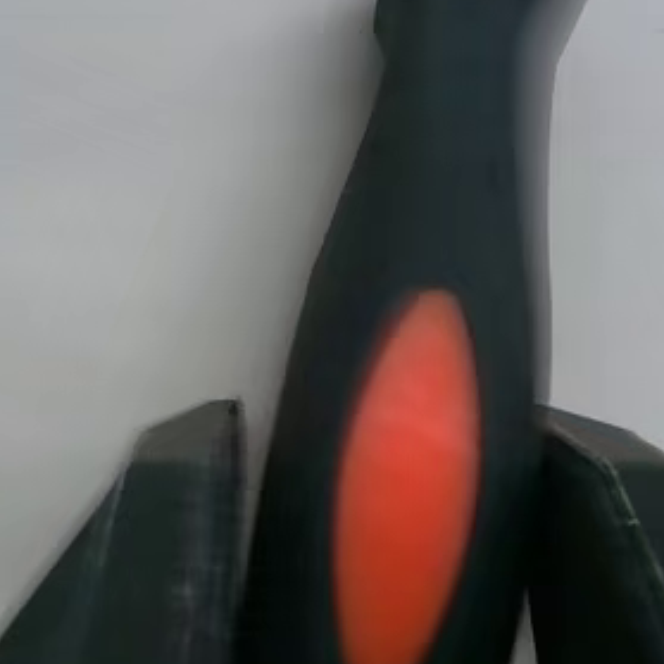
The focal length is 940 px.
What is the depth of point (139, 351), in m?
0.103
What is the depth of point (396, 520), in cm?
7.9
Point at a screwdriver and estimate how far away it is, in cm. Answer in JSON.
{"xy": [384, 589], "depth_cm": 7.7}
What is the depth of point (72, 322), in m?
0.104
